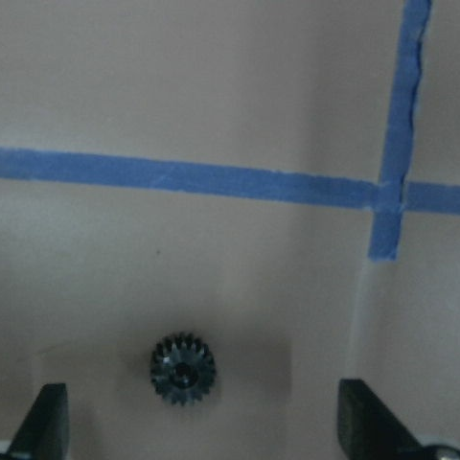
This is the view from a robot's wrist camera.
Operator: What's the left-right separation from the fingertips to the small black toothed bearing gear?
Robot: Estimate: 0.6cm to the left.
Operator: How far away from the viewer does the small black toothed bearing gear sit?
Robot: Approximately 15.0cm.
